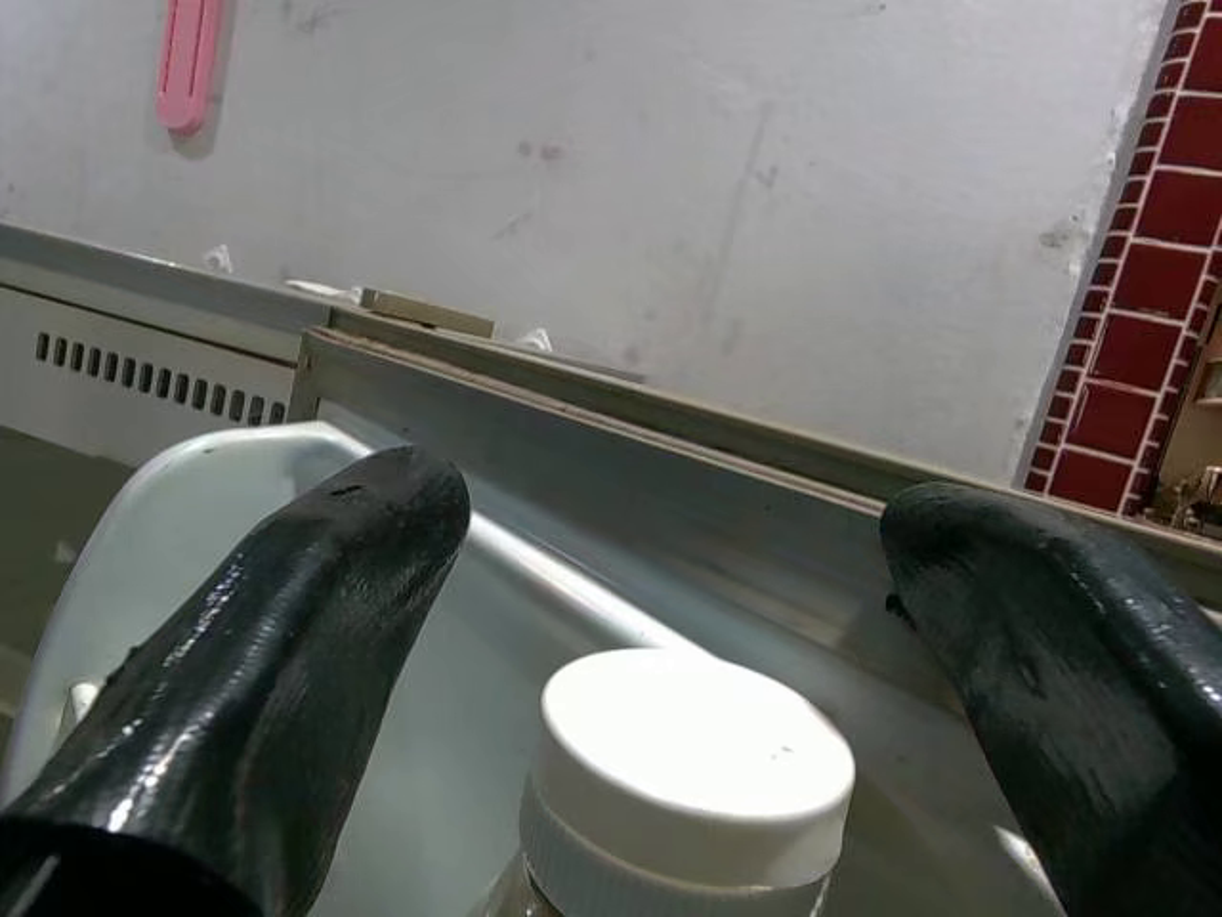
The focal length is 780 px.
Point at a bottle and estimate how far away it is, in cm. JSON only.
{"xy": [690, 784], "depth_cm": 7.3}
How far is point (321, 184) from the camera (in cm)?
92.3
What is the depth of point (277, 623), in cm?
6.1
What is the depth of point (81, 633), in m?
0.22
